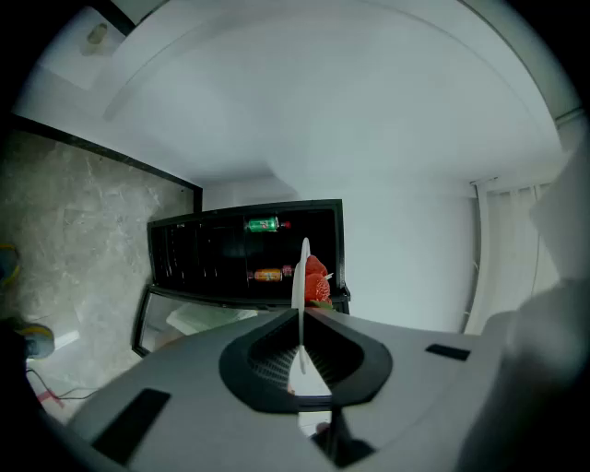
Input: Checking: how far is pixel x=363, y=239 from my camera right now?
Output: In camera coordinates, pixel x=363, y=239 has a depth of 93.4 cm.
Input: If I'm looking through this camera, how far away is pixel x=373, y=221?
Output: The camera sees pixel x=373, y=221 at a depth of 92.3 cm.
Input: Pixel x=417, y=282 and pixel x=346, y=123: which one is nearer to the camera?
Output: Checking pixel x=417, y=282 against pixel x=346, y=123, the one with less depth is pixel x=346, y=123.
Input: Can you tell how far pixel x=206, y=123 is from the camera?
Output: In this image, the depth of pixel x=206, y=123 is roughly 41.3 cm.
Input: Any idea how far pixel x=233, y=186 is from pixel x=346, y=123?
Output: The distance separating pixel x=233, y=186 and pixel x=346, y=123 is roughly 86.7 cm.
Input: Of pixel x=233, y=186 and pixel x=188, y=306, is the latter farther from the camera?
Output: no
